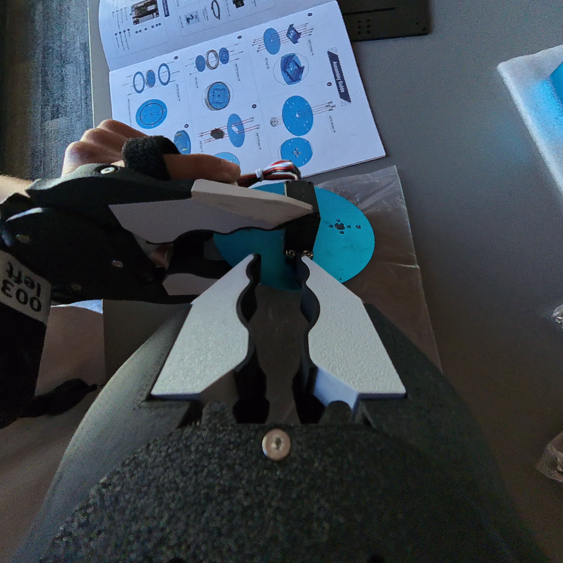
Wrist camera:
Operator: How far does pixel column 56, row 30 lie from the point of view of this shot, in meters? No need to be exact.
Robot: 1.45
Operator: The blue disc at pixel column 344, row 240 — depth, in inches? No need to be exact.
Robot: 7
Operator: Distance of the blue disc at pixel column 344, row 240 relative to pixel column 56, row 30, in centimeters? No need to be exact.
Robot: 244
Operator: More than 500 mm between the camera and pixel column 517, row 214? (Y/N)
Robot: N.
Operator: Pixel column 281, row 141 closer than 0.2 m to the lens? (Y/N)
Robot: N.
